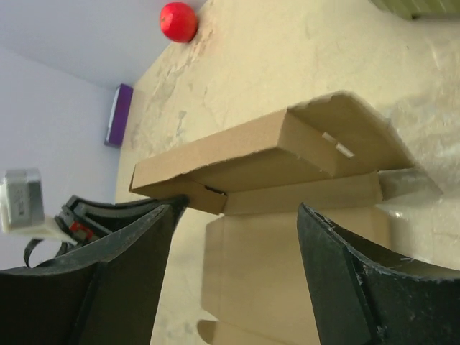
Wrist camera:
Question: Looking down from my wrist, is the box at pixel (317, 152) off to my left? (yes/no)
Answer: no

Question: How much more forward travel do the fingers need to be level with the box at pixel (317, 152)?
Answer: 46 mm

